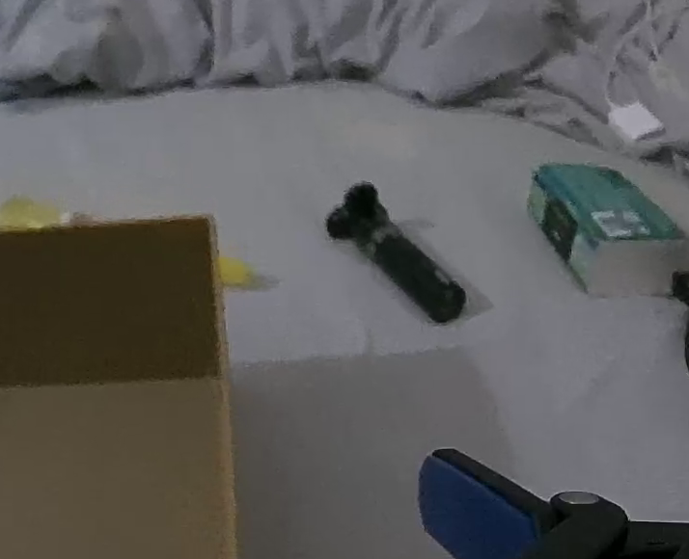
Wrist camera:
<question>Tell me how far it is between the point at (356, 238) and the teal box seen at (605, 231).</question>
<answer>From the point at (356, 238) to the teal box seen at (605, 231) it is 7.7 inches.</answer>
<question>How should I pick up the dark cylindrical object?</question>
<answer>Grip it gently around its middle.</answer>
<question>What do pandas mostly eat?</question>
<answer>Bamboo</answer>
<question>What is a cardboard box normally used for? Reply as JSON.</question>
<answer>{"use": "storing or carrying things"}</answer>
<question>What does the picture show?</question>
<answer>A brown cardboard box, a dark cylindrical object with a knobbly end, a teal and white box-shaped item and some yellow items lie on a pale surface, with rumpled grey fabric behind and a blue-padded gripper finger in front.</answer>
<question>Which of the point at (554, 218) and the point at (632, 125) is at the greater distance from the camera?</question>
<answer>Comparing the point at (554, 218) with the point at (632, 125), the object at greater depth is the point at (632, 125).</answer>
<question>How much distance separates the camera from the point at (90, 381)?</question>
<answer>The depth at the point at (90, 381) is 16.3 inches.</answer>
<question>how far away is the teal box seen at (605, 231) from the camera in this shot</question>
<answer>The estimated depth of the teal box seen at (605, 231) from the camera is 20.5 inches.</answer>
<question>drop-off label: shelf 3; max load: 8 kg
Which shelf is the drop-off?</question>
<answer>Shelf 3</answer>
